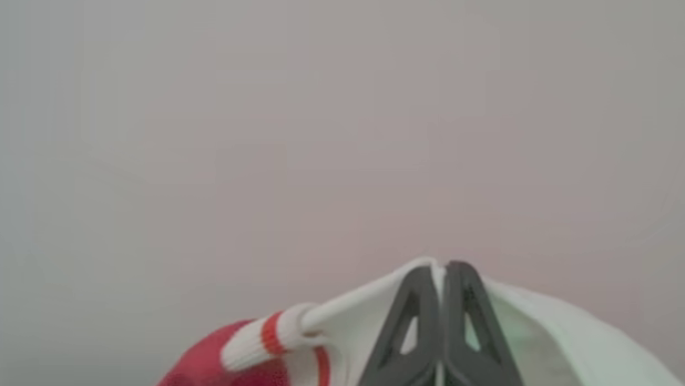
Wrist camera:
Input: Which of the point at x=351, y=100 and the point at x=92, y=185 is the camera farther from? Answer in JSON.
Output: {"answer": "point at x=92, y=185"}
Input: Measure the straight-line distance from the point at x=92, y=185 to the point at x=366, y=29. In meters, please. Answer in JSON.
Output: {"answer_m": 0.249}
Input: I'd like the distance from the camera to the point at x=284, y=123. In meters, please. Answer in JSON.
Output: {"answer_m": 0.359}
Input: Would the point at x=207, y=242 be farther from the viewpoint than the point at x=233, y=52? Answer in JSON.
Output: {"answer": true}
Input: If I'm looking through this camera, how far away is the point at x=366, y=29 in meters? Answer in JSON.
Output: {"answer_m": 0.312}
